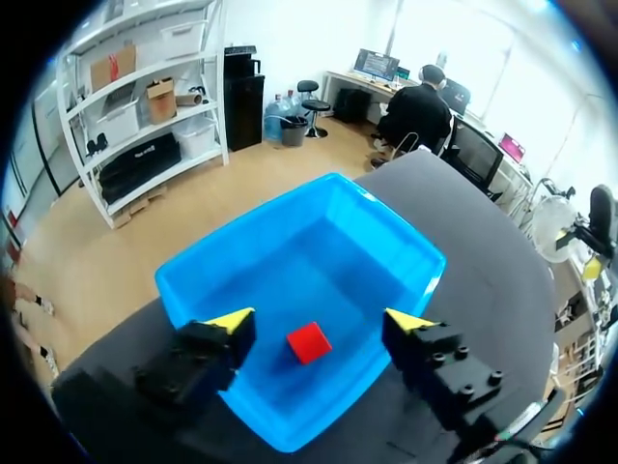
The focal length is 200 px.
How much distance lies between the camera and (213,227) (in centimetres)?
108.5

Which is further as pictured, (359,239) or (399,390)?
(359,239)

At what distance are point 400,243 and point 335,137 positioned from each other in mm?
2169

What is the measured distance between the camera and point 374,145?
7.055 feet

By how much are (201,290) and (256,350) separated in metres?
0.078

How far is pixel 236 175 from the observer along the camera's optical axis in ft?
4.612

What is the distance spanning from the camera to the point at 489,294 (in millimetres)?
247

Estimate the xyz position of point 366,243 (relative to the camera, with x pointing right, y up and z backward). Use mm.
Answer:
(61, -8, -252)

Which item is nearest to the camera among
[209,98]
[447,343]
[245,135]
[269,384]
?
[447,343]

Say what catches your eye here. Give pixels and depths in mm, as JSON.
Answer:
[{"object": "red cube", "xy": [309, 342], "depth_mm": 152}, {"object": "blue plastic box", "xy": [241, 266], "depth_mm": 202}]

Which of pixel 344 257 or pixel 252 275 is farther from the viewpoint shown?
pixel 344 257

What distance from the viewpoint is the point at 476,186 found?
1074mm

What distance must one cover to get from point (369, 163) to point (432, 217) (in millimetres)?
1658

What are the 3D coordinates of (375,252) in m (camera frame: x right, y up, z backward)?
(0.072, -0.020, -0.249)

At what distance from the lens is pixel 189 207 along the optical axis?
1144 millimetres

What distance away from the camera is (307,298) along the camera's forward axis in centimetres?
20.7

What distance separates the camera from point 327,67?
1794 millimetres

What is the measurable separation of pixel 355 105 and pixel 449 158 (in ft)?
5.159
